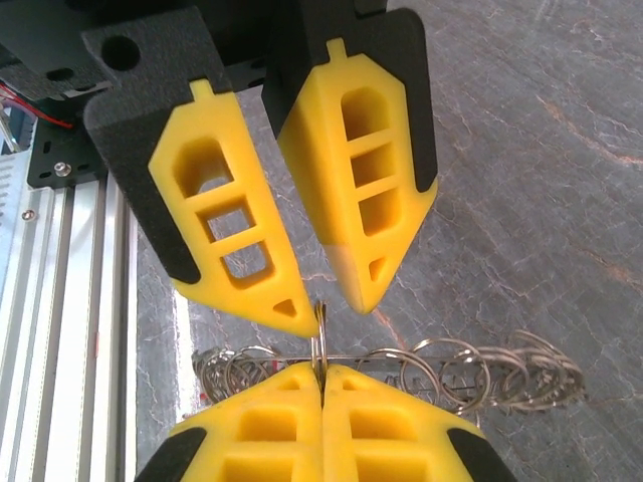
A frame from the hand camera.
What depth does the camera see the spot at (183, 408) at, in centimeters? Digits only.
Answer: 26.2
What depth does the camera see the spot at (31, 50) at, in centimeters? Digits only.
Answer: 7.4
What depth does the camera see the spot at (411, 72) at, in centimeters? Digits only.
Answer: 8.7
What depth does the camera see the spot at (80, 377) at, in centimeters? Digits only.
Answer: 27.8
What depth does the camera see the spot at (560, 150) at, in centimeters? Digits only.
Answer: 34.4
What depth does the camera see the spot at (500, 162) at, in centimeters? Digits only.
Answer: 34.1
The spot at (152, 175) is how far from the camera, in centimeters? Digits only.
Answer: 7.5
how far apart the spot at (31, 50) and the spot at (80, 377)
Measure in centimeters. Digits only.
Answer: 27.2
